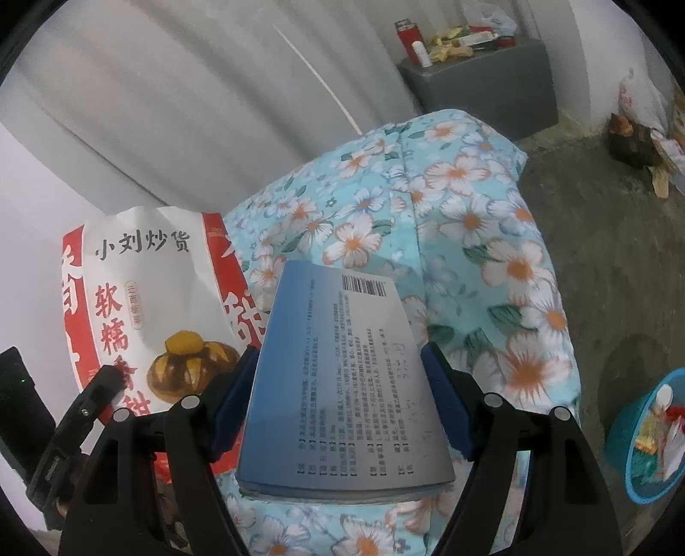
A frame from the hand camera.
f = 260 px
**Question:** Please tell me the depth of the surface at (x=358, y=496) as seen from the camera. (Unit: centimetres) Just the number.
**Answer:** 6.0

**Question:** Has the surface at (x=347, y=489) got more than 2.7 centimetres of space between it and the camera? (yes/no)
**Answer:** yes

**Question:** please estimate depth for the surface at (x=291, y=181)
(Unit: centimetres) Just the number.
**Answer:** 45.5

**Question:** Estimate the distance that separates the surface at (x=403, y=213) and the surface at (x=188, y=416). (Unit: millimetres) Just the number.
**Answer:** 263

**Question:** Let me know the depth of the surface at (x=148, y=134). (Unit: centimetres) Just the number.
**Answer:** 84.9

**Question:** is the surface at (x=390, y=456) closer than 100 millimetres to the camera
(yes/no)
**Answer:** yes

